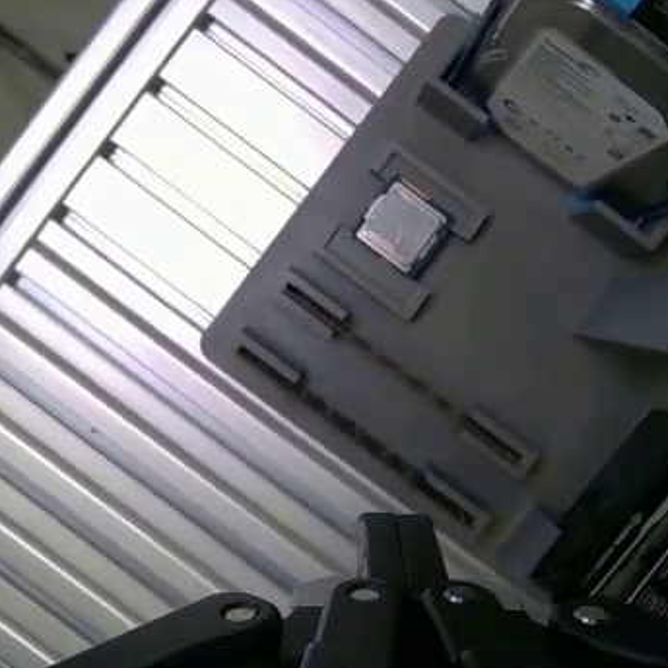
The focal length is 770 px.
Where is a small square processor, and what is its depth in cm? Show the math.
Position in the image: (402, 226)
Edges: (371, 204), (432, 248)
Apparent size = √((432 − 371)² + (248 − 204)²) = 75 px
Physical size ≈ 3.5 cm
Depth = focal length × physical size / apparent size = 770 × 3.5 / 75 = 35.9 cm
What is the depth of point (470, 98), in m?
0.35
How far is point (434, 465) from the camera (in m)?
0.37
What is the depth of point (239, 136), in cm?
37.8
